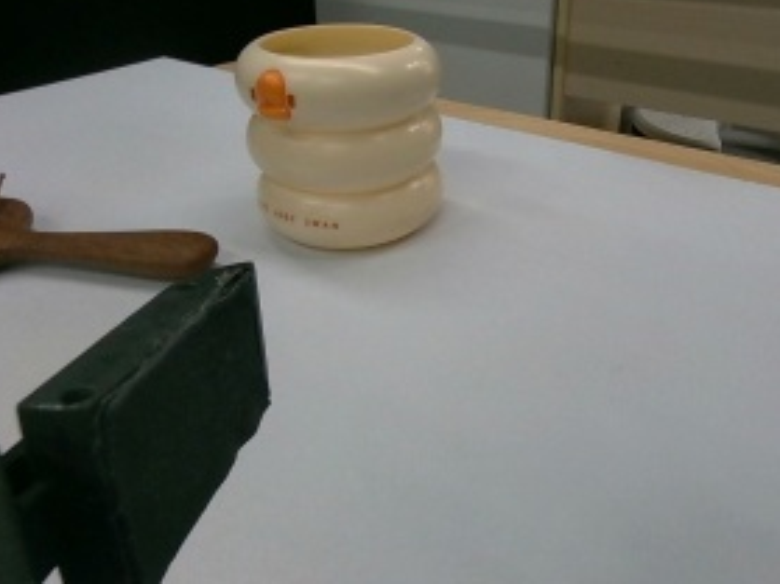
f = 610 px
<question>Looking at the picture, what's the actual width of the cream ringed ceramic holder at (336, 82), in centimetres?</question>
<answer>about 9.6 centimetres</answer>
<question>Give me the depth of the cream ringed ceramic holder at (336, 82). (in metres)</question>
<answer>about 0.272 metres</answer>
